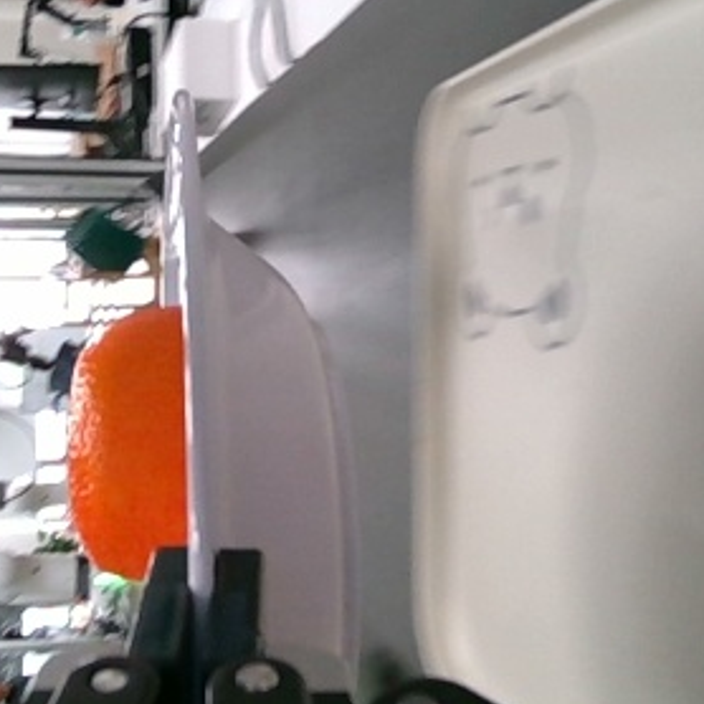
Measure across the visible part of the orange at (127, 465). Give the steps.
Actual span: about 6.0 cm
Opposite edges: (127, 315), (127, 576)
Span in pixels = 576 - 315 = 261 px
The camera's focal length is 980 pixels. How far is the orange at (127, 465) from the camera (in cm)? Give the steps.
Distance = focal length * actual span / span in pixels = 980 * 6.0 / 261 = 22.5 cm
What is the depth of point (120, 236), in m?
1.159
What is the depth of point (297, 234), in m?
0.760
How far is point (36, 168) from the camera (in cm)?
141.4
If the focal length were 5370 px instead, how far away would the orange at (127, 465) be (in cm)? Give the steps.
Distance = focal length * actual span / span in pixels = 5370 * 6.0 / 261 = 123.4 cm
